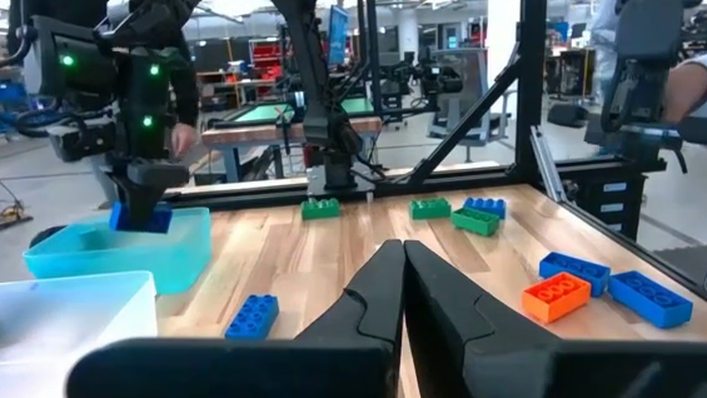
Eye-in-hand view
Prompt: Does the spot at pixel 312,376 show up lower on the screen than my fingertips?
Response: Yes.

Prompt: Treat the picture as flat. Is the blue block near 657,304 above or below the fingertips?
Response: The blue block near 657,304 appears below the fingertips in the picture.

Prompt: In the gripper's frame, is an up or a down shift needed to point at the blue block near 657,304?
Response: Move down.

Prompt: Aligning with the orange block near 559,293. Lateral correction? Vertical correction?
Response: It needs 16.9 cm right and 17.0 cm down.

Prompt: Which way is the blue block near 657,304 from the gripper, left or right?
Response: That's right.

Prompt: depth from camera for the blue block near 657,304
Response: About 36.2 cm.

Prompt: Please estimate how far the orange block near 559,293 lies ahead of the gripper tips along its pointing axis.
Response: 23.4 cm forward.

